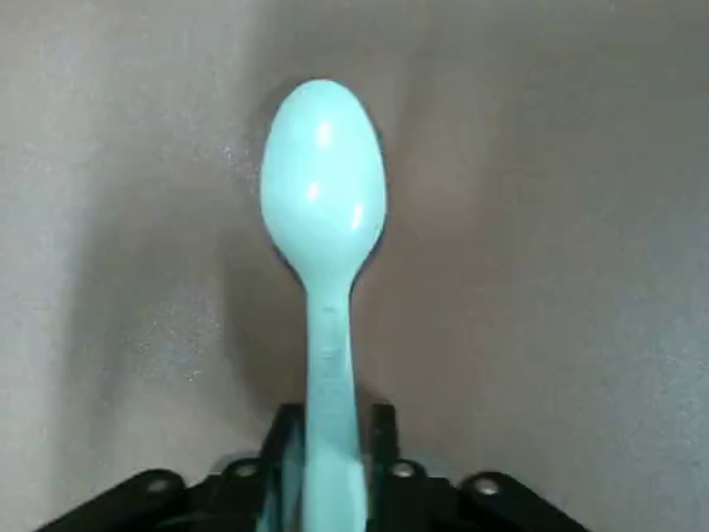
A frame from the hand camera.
point x=540, y=347/the pale green spoon at x=322, y=212 farther from lens	Point x=540, y=347.
